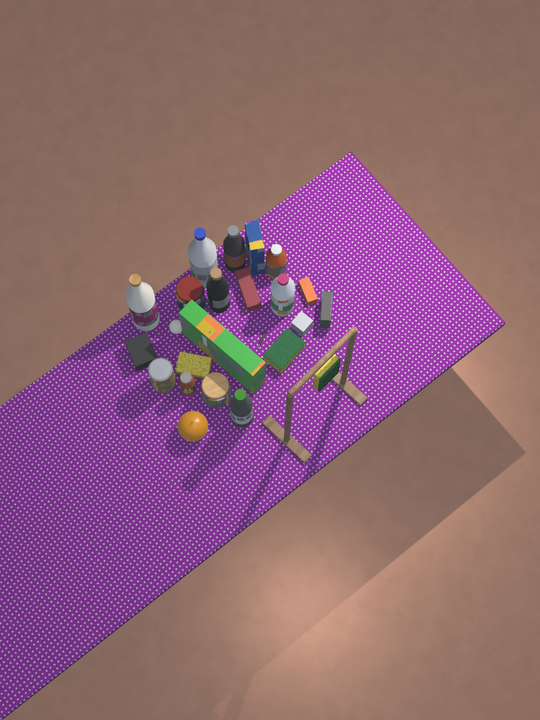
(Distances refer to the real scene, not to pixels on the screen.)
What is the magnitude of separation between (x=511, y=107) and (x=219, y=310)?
62.41 inches

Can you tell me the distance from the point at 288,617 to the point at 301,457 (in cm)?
75.9

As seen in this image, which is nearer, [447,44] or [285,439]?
[285,439]

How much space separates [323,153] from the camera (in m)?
4.236

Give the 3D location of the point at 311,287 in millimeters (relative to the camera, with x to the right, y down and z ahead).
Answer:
(117, -202, 3356)

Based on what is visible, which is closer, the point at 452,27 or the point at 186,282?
the point at 186,282

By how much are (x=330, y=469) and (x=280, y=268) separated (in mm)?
861

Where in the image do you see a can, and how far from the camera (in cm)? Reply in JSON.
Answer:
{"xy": [162, 375], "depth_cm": 318.1}

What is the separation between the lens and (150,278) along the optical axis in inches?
161.16

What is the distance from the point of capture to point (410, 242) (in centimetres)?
342.8

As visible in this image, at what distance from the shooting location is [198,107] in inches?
168.85

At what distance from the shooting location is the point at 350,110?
4288 millimetres

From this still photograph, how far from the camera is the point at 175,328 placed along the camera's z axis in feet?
10.858

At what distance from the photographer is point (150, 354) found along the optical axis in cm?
328.0

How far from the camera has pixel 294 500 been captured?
3.865m

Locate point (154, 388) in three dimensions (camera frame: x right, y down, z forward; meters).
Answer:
(-0.317, 0.078, 3.284)

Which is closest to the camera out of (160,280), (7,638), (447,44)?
(7,638)

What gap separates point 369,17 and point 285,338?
166.1cm

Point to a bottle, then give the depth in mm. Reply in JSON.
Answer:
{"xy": [187, 384], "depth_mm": 3207}
